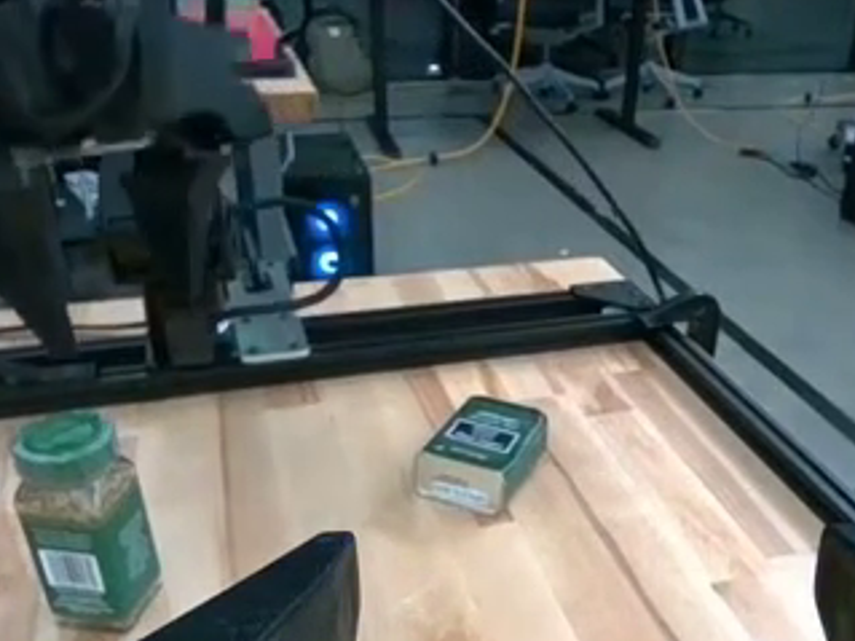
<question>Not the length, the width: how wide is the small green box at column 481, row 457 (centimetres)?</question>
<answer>Approx. 6.2 centimetres.</answer>
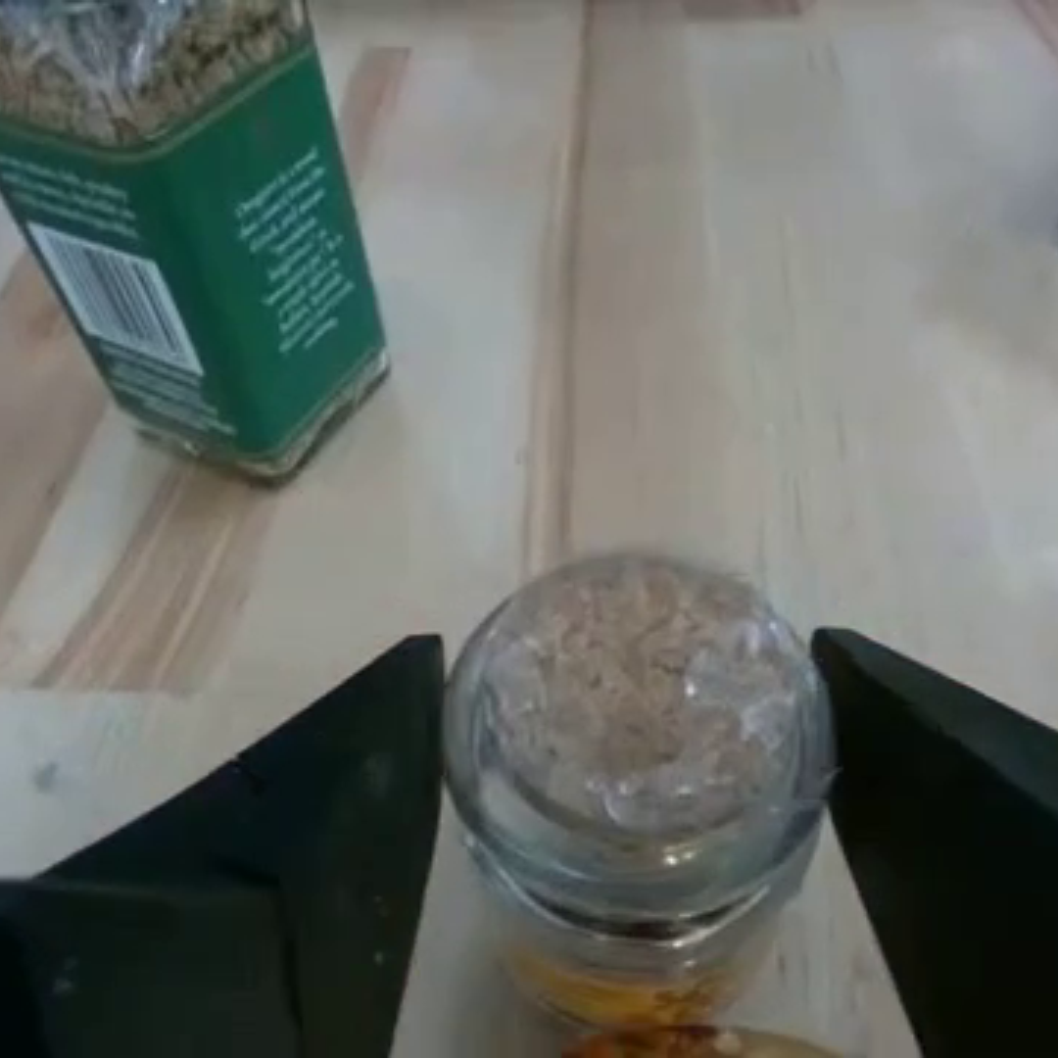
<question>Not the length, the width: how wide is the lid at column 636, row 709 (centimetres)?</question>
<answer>Approx. 3.7 centimetres.</answer>
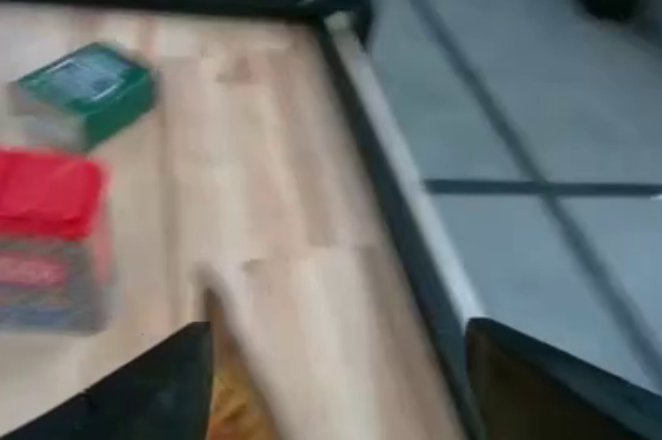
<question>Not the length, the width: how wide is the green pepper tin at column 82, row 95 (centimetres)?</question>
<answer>Approx. 6.3 centimetres.</answer>
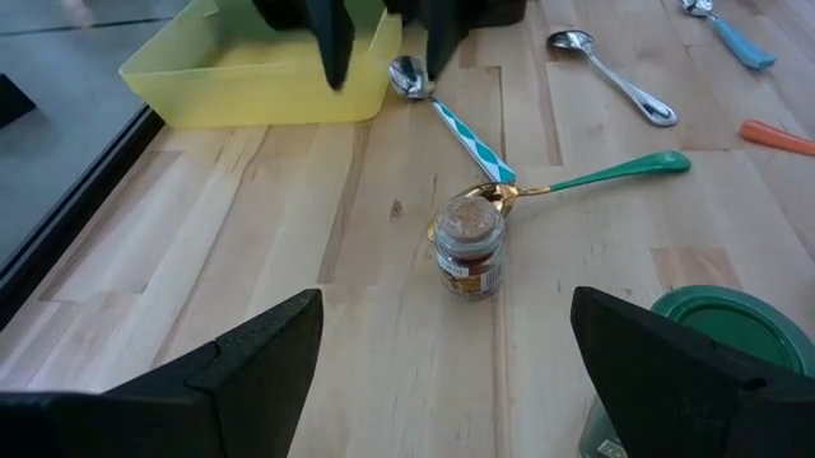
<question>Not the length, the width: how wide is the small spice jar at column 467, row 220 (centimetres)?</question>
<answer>Approx. 3.7 centimetres.</answer>
